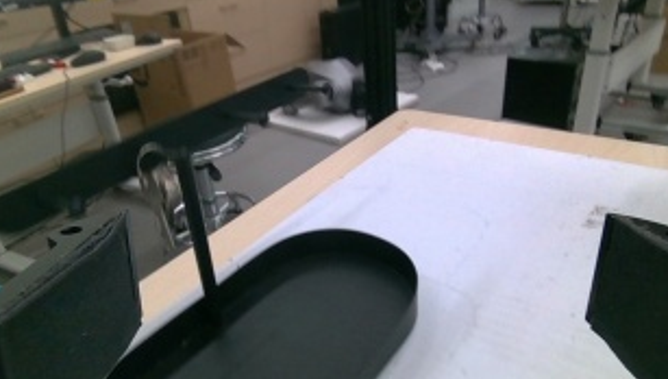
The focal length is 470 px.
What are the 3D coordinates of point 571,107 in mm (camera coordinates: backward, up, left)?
(-2140, 361, -1049)

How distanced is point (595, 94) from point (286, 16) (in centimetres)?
206.4

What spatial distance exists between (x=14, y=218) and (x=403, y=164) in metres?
0.49

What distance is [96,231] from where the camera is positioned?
8.3cm

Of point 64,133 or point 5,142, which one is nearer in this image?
point 5,142

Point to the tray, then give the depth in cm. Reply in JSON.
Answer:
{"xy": [290, 345], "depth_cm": 37.8}

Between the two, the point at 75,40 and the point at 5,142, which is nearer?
the point at 5,142

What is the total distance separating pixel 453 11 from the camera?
15.478 ft

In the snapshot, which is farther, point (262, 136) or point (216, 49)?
point (262, 136)

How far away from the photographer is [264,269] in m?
0.45

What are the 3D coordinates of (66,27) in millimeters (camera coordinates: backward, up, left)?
(-1747, 610, 1007)

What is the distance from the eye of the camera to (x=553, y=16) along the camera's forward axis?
4.50 meters

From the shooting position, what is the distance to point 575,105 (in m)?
2.14

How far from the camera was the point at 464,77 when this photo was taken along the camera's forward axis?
3166 millimetres

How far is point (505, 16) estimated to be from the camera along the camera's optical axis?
4.69 metres

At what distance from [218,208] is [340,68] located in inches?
47.90

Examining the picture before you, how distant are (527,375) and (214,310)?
246 millimetres

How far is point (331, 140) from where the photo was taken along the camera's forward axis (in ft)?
7.69
